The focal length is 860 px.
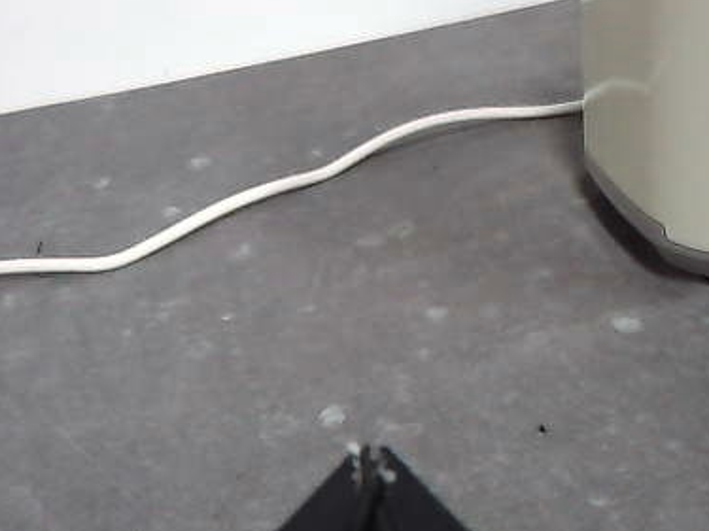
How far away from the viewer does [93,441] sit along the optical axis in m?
0.340

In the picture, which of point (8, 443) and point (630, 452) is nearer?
point (630, 452)

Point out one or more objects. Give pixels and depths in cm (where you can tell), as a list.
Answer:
- bare grey table (133,418): 34.8 cm
- white cord (190,220)

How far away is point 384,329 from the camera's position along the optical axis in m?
0.372

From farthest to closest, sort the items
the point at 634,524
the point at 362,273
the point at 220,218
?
the point at 220,218 > the point at 362,273 > the point at 634,524

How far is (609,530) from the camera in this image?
0.260m

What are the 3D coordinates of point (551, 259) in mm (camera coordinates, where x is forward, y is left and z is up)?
(397, -91, 3)

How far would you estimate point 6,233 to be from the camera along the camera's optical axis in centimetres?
52.4

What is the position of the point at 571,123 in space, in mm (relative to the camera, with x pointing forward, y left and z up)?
(527, -133, 87)

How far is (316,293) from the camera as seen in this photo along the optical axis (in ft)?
1.336

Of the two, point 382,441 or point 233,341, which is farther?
point 233,341

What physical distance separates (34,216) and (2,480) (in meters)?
0.248

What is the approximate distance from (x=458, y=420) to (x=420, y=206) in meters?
0.177

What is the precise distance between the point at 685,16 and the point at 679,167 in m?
0.058

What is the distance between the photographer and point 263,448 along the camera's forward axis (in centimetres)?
31.9

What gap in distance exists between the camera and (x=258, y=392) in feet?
1.145

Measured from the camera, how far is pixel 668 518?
0.851 ft

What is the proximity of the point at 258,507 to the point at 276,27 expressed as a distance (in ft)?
1.716
